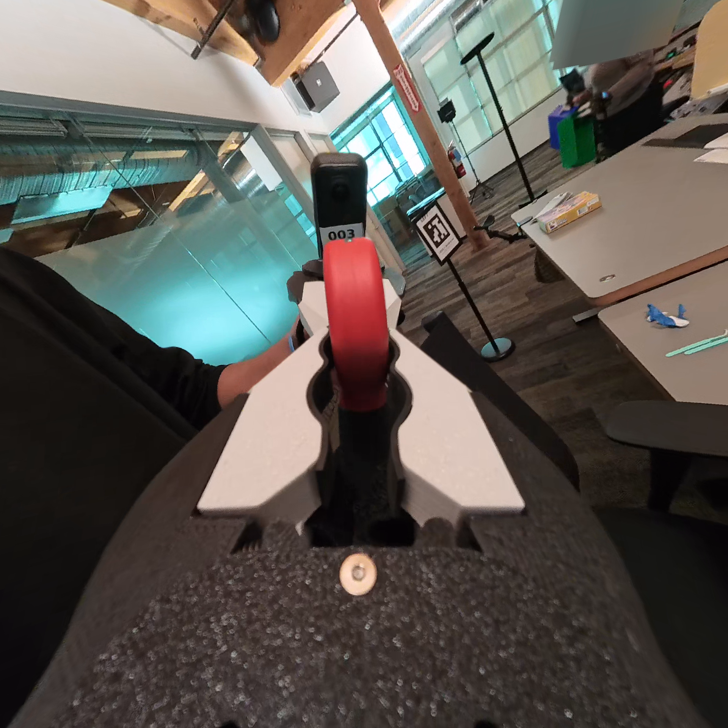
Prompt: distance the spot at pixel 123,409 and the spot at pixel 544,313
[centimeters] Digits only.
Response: 252.8

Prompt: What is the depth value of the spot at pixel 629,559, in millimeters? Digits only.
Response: 566

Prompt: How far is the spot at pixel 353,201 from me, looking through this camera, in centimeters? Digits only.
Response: 25.1

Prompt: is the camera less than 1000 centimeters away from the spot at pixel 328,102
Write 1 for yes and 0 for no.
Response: 1

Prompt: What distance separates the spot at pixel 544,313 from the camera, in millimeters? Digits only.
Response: 2240

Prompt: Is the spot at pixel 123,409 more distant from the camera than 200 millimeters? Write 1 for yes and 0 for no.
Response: 1

